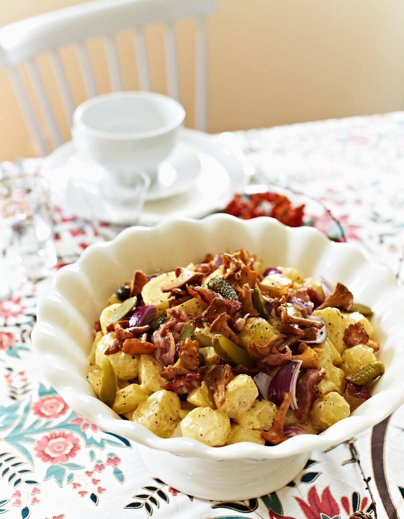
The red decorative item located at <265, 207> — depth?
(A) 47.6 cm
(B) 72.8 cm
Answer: B
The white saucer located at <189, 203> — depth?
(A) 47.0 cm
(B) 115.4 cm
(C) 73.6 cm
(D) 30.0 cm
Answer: C
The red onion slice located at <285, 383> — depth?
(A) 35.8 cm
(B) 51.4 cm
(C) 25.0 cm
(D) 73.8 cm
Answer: B
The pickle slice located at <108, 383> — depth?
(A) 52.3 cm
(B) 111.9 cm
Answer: A
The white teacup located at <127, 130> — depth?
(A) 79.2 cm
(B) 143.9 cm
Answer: A
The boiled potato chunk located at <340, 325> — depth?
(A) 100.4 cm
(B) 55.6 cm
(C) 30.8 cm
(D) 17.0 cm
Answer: B
